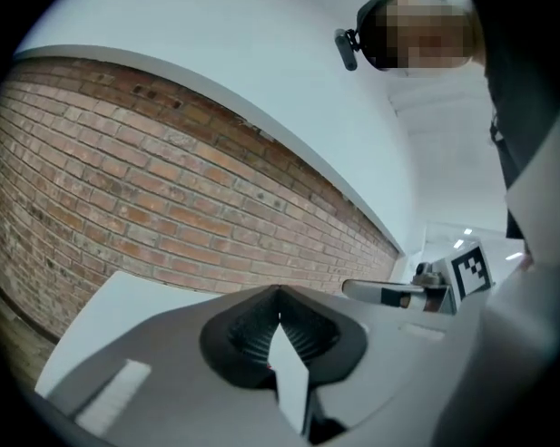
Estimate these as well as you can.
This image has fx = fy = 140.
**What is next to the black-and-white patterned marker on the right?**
Another gripper-like device

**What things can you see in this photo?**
A brick wall, a white table, a black gripper, a device with a black-and-white marker, and a person wearing something dark on their head.

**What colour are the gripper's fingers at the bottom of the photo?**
Black

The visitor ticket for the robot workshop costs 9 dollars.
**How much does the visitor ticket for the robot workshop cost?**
9 dollars

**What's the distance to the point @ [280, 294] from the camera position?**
about 4.0 inches

